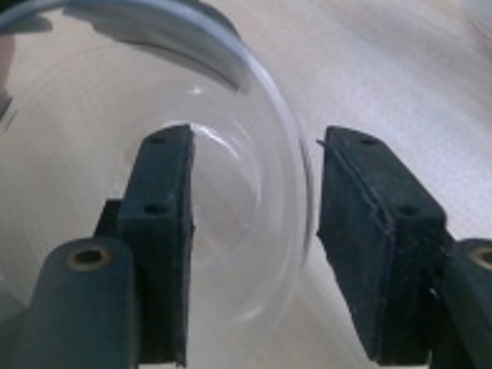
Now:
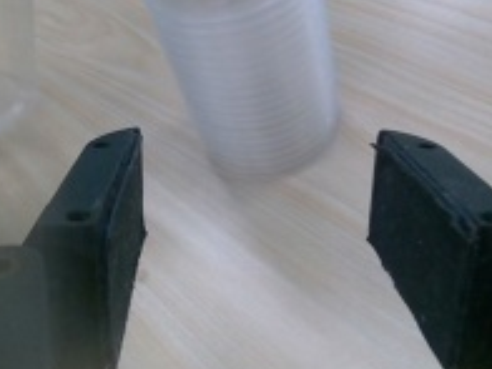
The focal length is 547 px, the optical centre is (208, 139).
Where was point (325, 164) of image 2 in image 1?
out of view
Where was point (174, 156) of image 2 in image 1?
[417, 28]
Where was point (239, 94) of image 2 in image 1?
out of view
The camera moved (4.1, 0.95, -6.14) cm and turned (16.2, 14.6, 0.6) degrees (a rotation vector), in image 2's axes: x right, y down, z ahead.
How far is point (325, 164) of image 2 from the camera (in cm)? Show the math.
Match in image 1: out of view, so can't triangulate
Depth ≈ 25.1 cm
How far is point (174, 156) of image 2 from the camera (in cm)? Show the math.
Match in image 1: (417, 28)
Lens distortion: small
With the camera's turn undone = (417, 28) rotated by (-16.2, -14.6, -0.6) degrees = (265, 186)
Shift in x = 265 - 174 = 91 px
Pixels from centre = 265 - 208 = 57 px
Depth = (focal length × move right - pixels from centre × move ahead) / shift = (547 × 4.1 - 57 × (-6.14)) / 91 = (2242.7 - (-349.98)) / 91 = 2592.68 / 91 = 28.5 cm
